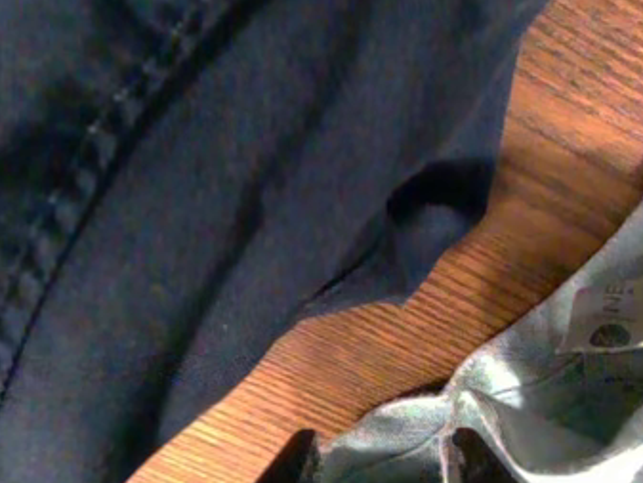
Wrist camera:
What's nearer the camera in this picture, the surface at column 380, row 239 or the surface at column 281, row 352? surface at column 380, row 239
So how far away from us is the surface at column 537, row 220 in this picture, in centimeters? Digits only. 11.6
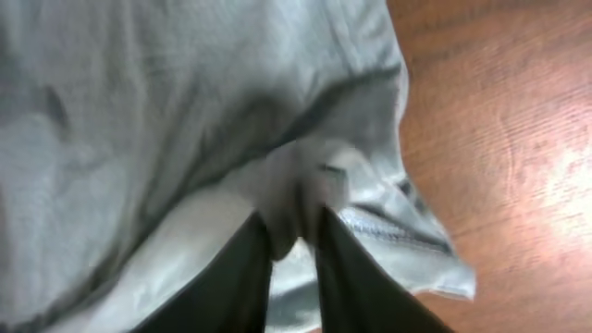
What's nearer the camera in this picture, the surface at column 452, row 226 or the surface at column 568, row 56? surface at column 568, row 56
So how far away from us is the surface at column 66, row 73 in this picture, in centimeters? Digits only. 15.2
